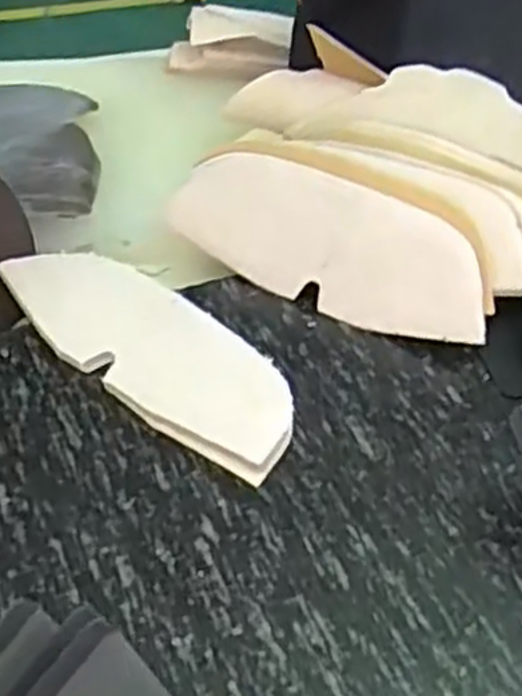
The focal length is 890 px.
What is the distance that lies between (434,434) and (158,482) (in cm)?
11.9

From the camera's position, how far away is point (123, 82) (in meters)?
0.595

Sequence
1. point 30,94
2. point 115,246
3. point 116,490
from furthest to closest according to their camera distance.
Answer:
point 30,94 > point 115,246 > point 116,490

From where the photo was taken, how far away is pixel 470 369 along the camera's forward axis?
0.414 m

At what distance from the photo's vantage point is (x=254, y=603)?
32.3 cm

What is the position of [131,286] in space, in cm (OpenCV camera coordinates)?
(-6.2, -3.0, 43.9)

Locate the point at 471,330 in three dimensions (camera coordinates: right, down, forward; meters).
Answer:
(0.099, -0.008, 0.414)

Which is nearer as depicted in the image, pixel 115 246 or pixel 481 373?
pixel 481 373

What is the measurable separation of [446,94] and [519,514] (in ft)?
0.840

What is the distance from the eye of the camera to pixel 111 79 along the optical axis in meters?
0.594

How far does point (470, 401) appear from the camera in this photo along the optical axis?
0.400m

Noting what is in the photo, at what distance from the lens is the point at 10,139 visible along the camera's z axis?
19.64 inches

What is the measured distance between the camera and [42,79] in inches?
22.36

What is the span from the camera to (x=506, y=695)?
11.88 inches

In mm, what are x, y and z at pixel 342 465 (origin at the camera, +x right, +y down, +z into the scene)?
(34, 48, 369)

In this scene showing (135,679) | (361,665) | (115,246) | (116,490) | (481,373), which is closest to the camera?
(135,679)

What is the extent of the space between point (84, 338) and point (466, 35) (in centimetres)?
28.4

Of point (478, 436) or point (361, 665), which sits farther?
point (478, 436)

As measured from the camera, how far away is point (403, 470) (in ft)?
1.214

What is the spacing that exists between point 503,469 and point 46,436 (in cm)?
19.0

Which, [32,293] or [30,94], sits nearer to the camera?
[32,293]

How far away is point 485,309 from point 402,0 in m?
0.215

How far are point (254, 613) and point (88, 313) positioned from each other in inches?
6.59
